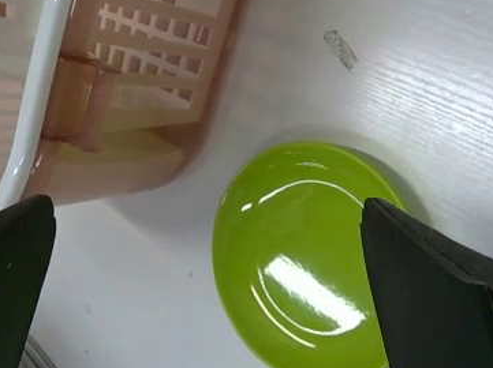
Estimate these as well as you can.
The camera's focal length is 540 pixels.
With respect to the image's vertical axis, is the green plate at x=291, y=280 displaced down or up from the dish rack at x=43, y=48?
Down
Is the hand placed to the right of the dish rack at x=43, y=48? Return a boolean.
True
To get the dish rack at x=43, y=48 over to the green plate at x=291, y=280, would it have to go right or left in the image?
Right
